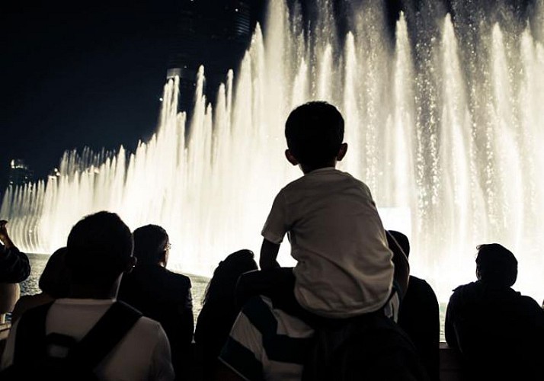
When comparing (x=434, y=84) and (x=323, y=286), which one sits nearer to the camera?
(x=323, y=286)

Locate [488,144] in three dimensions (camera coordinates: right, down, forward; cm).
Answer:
(807, -172, 1877)

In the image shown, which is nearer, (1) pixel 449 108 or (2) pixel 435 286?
(2) pixel 435 286

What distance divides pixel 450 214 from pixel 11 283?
1694 centimetres

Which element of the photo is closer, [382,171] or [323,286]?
[323,286]

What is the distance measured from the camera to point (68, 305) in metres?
1.89

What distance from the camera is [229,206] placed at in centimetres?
2127

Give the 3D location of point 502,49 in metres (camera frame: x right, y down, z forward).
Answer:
(8.60, -5.25, 18.75)

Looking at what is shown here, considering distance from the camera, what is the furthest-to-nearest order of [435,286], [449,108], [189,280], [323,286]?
[449,108]
[435,286]
[189,280]
[323,286]

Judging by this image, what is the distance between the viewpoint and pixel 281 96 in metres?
20.7

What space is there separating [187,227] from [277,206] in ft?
71.6

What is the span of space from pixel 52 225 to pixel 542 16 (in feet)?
117

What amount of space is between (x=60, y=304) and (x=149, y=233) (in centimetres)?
186

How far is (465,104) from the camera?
763 inches

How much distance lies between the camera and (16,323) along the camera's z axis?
1.85 meters

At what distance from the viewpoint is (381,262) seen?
5.66 ft

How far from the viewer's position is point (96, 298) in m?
1.95

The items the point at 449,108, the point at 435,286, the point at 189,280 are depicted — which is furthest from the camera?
the point at 449,108

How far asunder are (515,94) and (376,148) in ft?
17.5

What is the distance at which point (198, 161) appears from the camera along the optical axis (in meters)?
23.6

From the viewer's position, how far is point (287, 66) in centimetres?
2114

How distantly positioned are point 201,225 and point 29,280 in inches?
290

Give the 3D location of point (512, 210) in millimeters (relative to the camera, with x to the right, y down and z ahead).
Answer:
(8365, 703, 17484)
